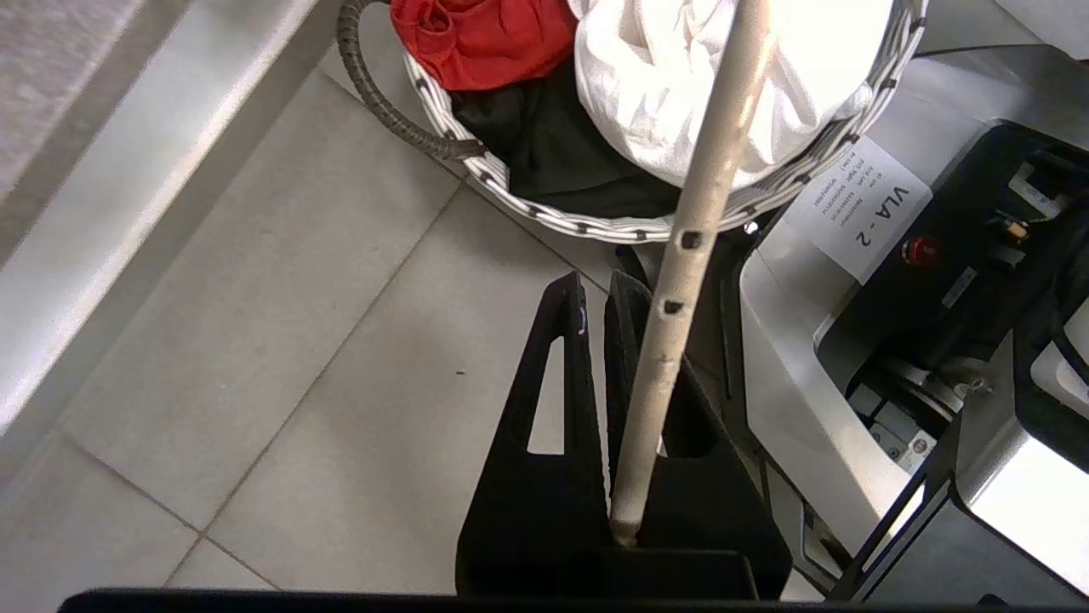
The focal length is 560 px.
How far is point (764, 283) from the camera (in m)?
0.48
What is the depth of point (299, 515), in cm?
75.7
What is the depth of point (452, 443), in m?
0.76
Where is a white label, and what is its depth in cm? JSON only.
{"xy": [856, 207], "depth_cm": 47.8}
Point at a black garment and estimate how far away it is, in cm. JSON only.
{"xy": [527, 117], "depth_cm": 40.8}
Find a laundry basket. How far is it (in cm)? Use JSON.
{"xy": [447, 143], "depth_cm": 38.0}
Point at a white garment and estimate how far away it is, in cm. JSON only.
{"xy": [648, 41], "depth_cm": 33.5}
